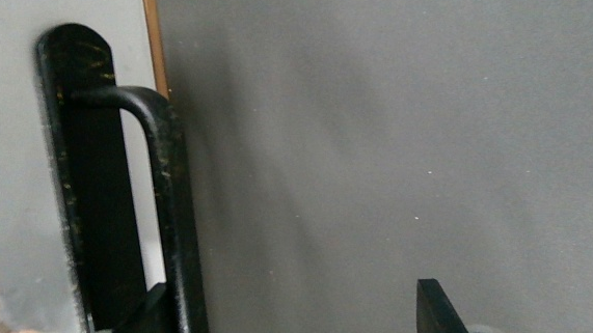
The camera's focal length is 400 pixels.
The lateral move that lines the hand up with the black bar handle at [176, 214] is 3.6 centimeters to the left.
